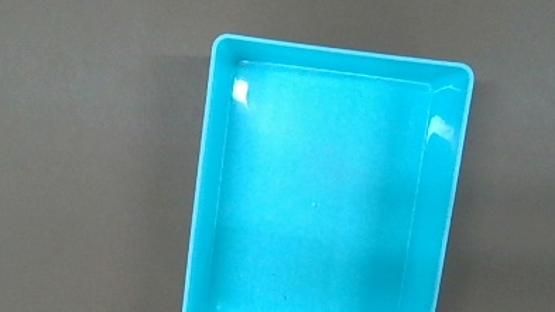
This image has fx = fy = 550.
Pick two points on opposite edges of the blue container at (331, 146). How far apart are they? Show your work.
Real size ≈ 24.6 cm
Edges: (196, 197), (446, 230)
Size in pixels = √((446 − 196)² + (230 − 197)²) = 252 px
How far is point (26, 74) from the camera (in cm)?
60.7
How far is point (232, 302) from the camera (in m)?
0.632
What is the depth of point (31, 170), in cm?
61.9
